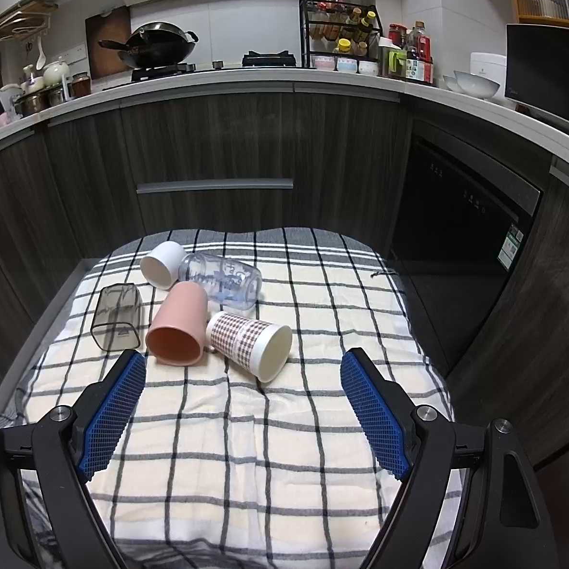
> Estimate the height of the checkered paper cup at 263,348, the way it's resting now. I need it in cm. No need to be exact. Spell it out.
Seven centimetres.
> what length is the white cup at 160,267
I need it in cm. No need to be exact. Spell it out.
Eight centimetres.
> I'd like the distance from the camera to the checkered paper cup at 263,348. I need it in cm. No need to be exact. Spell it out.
Thirty-two centimetres.
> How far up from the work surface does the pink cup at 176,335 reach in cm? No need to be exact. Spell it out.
Seven centimetres.
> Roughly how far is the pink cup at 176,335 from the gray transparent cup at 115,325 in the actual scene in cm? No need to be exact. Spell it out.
Nine centimetres.
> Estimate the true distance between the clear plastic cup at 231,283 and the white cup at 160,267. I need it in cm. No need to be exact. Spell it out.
Twelve centimetres.
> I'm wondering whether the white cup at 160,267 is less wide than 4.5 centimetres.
No.
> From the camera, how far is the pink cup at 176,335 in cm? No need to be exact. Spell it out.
Forty centimetres.
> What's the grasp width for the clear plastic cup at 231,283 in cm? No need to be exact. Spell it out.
Seven centimetres.
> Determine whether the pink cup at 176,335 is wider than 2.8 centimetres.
Yes.
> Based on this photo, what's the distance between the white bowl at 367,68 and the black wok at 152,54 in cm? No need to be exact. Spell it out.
Eighty-seven centimetres.
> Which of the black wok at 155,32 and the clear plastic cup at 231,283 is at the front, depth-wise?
The clear plastic cup.
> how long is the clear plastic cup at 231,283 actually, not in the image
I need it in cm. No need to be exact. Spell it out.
Thirteen centimetres.
